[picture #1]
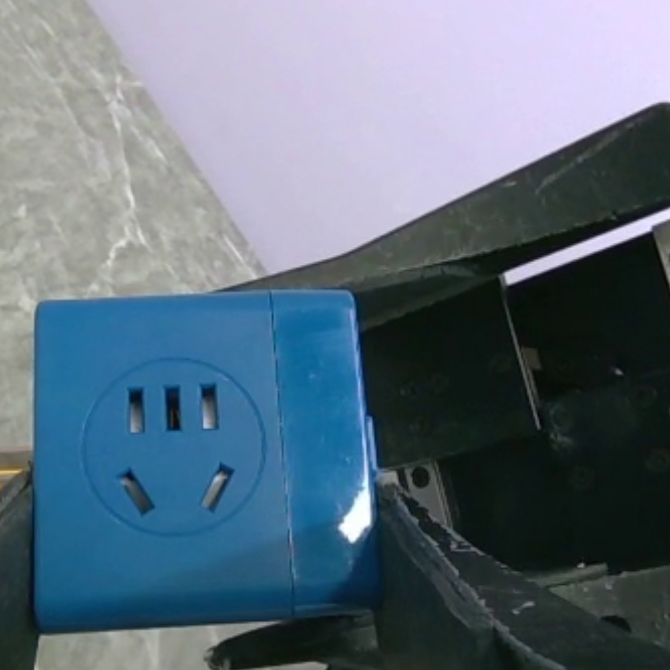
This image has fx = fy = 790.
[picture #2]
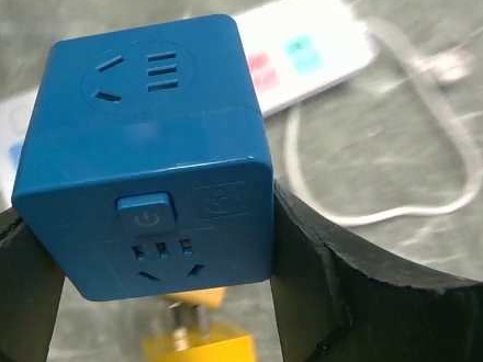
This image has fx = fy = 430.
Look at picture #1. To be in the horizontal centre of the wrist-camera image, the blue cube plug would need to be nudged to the right.
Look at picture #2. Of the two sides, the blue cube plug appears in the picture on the left.
